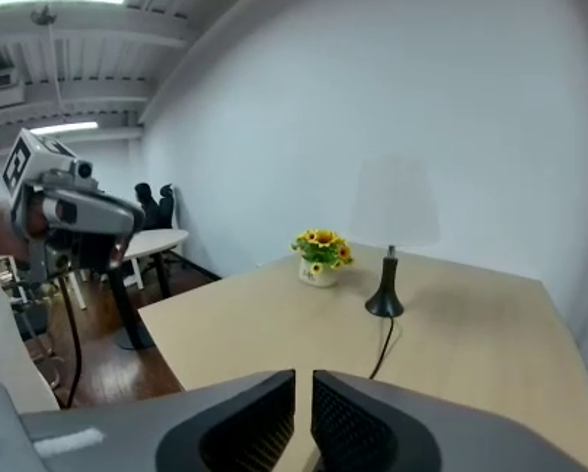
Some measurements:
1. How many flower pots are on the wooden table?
There is one flower pot on the table.
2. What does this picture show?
It shows a gripper's view of a pale wooden table with a lamp and potted yellow flowers in a white-walled room.
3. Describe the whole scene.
A light wooden table stands against a plain white wall, holding a lamp with a white shade and a white pot of yellow flowers. On the left, part of a mechanical device with a black-and-white marker is visible, with a round white table and dark chair farther back on a dark wood floor. Two dark gripper fingers reach in from the bottom edge.
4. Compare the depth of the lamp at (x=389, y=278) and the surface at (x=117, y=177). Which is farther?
the surface at (x=117, y=177)
